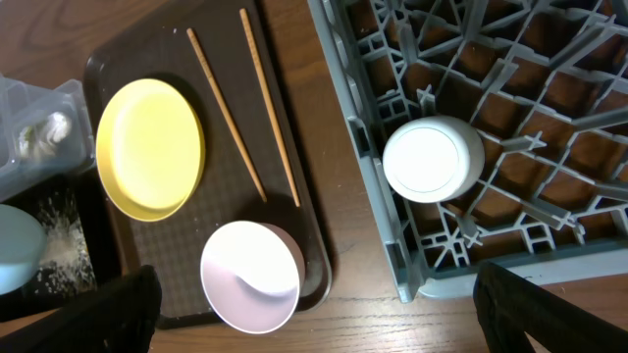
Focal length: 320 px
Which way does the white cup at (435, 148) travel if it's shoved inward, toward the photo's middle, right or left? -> left
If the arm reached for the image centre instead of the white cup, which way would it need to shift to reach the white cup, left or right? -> right
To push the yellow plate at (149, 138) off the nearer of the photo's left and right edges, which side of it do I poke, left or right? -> right
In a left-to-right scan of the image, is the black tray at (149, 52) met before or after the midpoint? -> before
